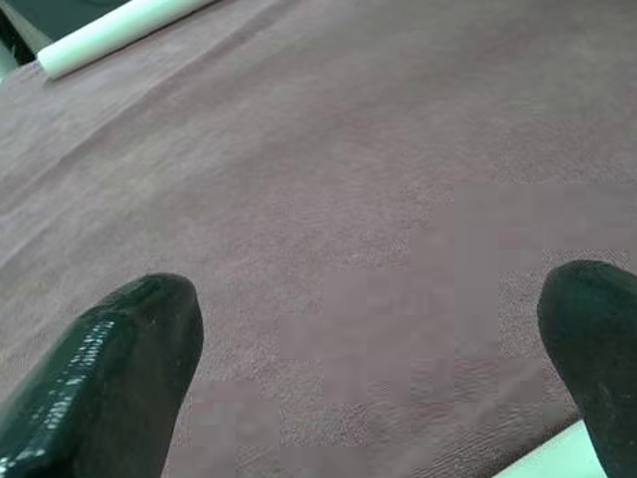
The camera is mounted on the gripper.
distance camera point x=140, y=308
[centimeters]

8.0 cm from the camera.

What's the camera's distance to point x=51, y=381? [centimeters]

Approximately 6.4 cm.

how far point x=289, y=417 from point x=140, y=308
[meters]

roughly 0.120 m

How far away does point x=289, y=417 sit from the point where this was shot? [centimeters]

About 18.8 cm from the camera.

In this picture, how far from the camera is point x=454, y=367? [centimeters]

That's 17.9 cm.

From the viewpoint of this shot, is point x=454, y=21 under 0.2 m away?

no

